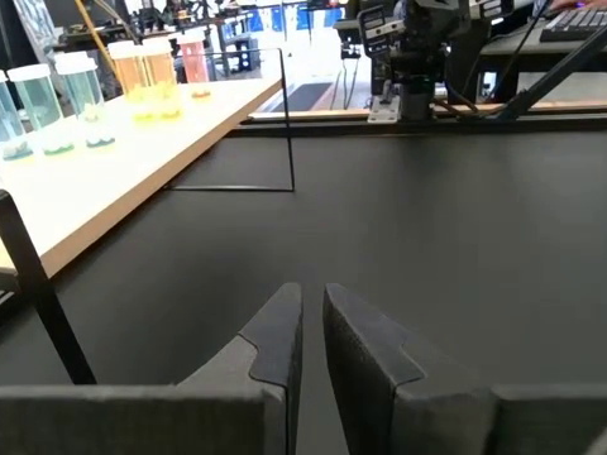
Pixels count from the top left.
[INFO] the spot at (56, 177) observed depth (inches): 9.8
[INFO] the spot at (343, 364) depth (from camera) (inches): 3.4
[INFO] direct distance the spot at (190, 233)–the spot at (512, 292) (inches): 13.0
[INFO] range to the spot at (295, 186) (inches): 22.0
